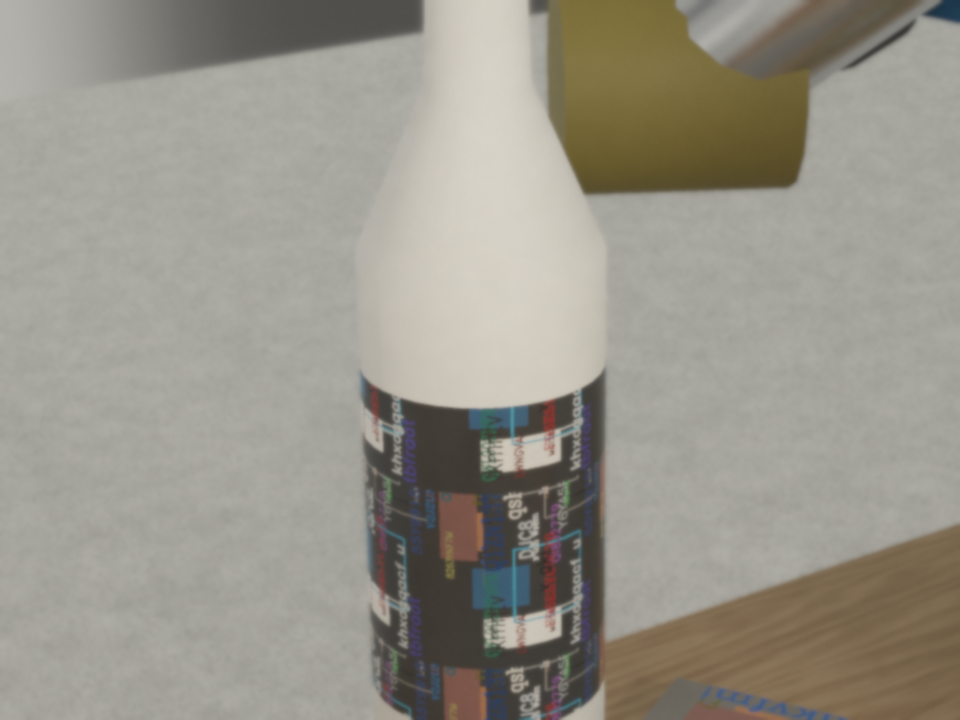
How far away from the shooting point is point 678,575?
8.887ft

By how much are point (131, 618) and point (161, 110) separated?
232.3 cm

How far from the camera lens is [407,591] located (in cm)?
65.9

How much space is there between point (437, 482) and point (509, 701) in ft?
0.253

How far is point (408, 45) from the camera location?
17.308 feet

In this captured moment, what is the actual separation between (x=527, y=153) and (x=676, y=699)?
0.221 m

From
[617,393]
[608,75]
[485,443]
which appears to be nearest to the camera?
[485,443]

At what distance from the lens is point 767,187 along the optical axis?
0.816 metres

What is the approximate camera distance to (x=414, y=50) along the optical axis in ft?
17.153

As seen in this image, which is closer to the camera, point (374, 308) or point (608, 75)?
point (374, 308)

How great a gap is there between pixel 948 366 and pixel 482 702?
2760mm

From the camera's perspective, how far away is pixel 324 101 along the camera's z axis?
189.43 inches

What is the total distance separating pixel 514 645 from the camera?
0.657 m

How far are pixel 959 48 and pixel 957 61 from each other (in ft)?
0.414

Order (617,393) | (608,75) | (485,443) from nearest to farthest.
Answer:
(485,443) → (608,75) → (617,393)

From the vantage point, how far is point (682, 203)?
4093 millimetres

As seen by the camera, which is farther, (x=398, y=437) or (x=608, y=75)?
(x=608, y=75)

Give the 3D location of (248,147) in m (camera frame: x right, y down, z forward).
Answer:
(-0.483, -0.444, 4.488)

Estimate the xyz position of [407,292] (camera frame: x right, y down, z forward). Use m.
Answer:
(-0.021, -0.019, 0.620)

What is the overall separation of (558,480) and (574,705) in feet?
0.265

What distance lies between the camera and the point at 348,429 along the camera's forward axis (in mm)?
3144

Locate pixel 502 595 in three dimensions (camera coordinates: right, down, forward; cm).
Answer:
(0.7, 7.1, 65.0)
